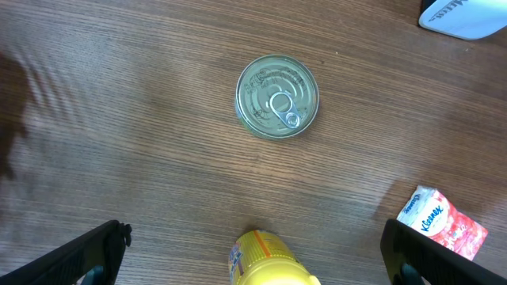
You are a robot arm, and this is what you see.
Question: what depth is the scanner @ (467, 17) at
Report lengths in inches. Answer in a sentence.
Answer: From the lens, the scanner @ (467, 17) is about 10.4 inches away.

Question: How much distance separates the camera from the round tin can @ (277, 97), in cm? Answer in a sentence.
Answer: From the viewpoint of this photo, the round tin can @ (277, 97) is 23.0 centimeters away.

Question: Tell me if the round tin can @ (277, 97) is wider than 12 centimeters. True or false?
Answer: false

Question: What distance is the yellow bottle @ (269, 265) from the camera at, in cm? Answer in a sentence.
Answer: The camera sees the yellow bottle @ (269, 265) at a depth of 16.9 centimeters.

